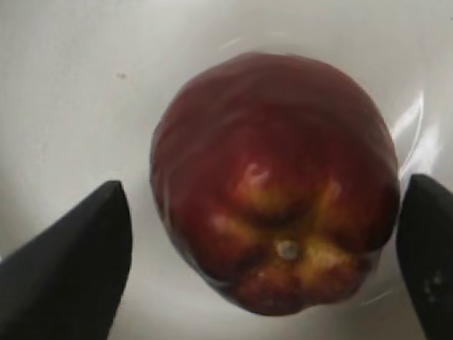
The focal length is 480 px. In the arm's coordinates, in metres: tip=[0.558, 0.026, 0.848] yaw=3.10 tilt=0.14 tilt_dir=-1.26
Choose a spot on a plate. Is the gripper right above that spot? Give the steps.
Plate: at (72, 75)
Where the gripper would land: (266, 218)
Gap right in the image ≈ -0.065 m
Gap up in the image ≈ 0.025 m
Image right, in the arm's axes = (cos(yaw), sin(yaw)) = (cos(3.10), sin(3.10)) = (-0.999, 0.042)
Image up, in the arm's axes = (-sin(yaw), cos(yaw)) = (-0.042, -0.999)
Move = gap right × image right + gap up × image up = -0.065 × (-0.999, 0.042) + 0.025 × (-0.042, -0.999) = (0.064, -0.028) m
Target = tip + move = (0.558, 0.026) + (0.064, -0.028) = (0.622, -0.002) m
Distance to move = √(0.064² + (-0.028)²) = 0.070 m
Lined up (within 0.02 m)? 0.070 ≥ 0.02, so no
